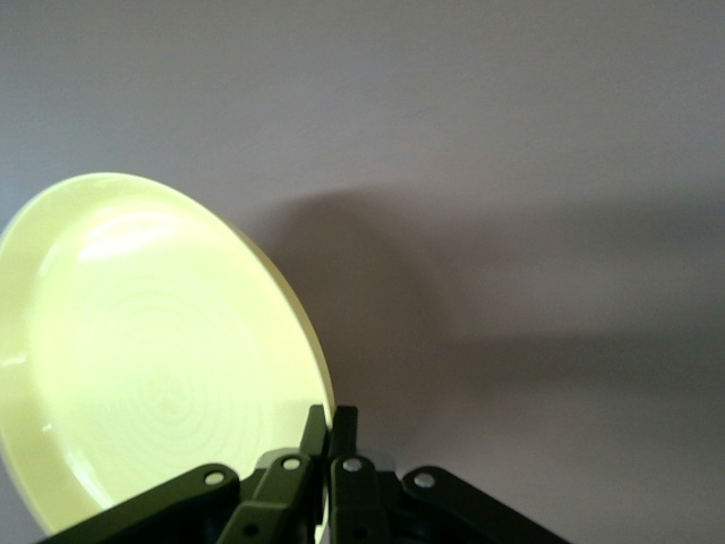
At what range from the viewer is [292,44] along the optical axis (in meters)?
0.260

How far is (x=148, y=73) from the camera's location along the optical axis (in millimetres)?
292

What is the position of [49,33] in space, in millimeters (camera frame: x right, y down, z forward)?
(-223, -170, 308)

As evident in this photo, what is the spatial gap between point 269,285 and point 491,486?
0.210 metres

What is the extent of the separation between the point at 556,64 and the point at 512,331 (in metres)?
0.147

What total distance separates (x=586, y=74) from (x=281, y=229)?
194 millimetres

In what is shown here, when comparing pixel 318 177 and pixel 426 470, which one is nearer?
pixel 426 470

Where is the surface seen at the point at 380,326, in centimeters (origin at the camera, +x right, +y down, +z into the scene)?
(0.9, 3.4, 28.2)

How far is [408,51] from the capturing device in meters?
0.243

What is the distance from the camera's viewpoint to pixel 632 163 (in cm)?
22.2

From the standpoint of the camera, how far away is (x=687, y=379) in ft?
0.770

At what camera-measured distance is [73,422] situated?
8.94 inches

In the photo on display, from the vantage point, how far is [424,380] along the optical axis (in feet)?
0.924

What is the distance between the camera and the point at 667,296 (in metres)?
0.229

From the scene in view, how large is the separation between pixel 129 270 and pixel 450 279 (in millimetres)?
171

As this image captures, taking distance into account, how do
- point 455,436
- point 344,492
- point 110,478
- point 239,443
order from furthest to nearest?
1. point 455,436
2. point 110,478
3. point 239,443
4. point 344,492

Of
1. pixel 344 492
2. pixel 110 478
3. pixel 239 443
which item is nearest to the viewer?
pixel 344 492

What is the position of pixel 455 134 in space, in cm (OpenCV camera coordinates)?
(5.1, -7.8, 24.5)

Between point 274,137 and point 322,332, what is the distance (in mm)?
130

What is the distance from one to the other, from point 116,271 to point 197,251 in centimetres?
4.9

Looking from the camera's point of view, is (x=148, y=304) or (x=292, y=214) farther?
(x=292, y=214)

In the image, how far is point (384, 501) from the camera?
0.108 metres
